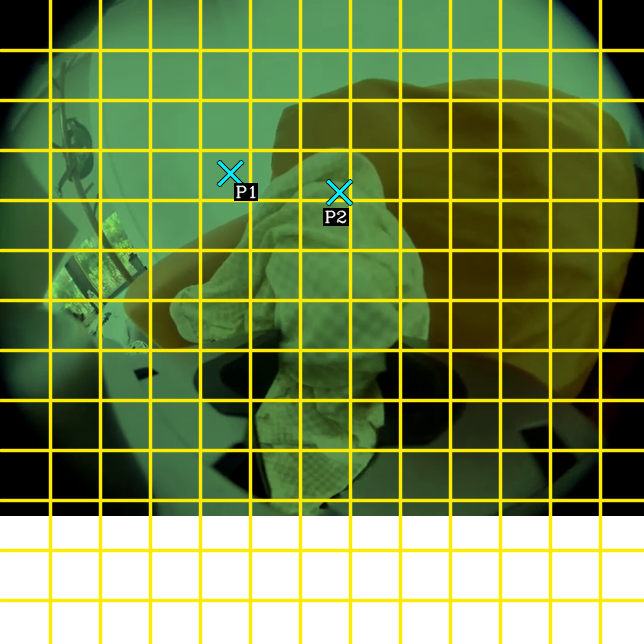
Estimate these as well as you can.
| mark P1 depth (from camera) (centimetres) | 74.6 |
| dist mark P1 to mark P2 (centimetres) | 101.3 |
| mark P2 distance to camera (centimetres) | 6.5 |
